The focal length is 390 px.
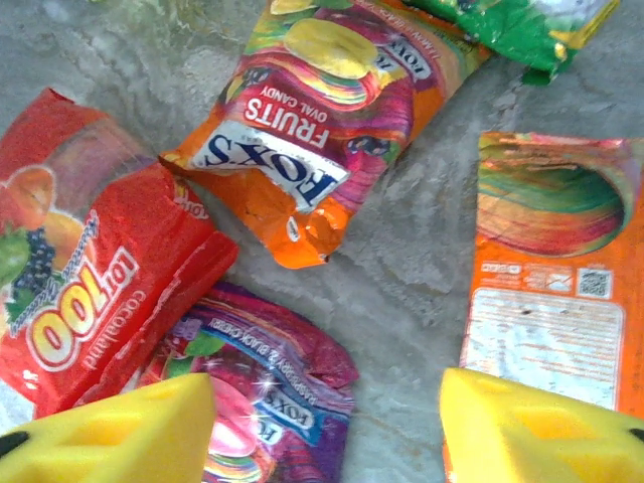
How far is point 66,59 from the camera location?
0.969ft

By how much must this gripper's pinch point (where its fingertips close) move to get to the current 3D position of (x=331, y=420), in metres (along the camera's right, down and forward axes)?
(0.003, 0.049, 0.093)

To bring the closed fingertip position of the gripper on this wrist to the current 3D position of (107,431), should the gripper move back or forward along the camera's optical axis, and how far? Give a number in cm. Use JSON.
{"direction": "back", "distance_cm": 2.1}

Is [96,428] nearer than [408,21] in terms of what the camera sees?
Yes

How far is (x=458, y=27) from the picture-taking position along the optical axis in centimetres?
20.0

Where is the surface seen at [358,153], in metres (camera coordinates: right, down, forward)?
(0.017, -0.042, 0.185)

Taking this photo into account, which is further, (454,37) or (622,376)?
(454,37)

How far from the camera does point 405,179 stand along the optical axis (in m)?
0.216

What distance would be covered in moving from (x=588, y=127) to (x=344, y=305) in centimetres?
15.4

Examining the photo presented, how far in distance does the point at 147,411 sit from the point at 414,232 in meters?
0.165

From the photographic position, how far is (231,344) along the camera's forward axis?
0.641 feet

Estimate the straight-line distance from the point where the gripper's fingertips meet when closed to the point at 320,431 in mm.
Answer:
101

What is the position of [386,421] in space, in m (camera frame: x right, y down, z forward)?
(0.032, 0.091, 0.199)

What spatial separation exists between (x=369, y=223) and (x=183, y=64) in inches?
6.77

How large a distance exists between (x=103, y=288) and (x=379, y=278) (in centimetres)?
13.7

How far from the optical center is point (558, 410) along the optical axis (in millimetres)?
71

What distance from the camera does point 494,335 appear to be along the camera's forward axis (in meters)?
0.175

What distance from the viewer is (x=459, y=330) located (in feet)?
0.646

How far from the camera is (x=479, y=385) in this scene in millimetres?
80

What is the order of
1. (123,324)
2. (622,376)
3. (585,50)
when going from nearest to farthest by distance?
(622,376)
(123,324)
(585,50)

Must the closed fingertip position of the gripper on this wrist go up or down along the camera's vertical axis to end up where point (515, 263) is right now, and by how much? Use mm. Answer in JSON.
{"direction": "up", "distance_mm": 26}

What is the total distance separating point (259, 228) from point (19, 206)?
0.128m

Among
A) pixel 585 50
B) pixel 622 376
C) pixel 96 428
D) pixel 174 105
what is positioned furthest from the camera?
pixel 174 105

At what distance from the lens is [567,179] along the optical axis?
0.175m

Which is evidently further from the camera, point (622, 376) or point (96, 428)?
point (622, 376)

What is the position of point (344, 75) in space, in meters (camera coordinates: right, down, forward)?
(0.010, -0.080, 0.190)

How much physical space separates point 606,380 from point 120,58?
345 millimetres
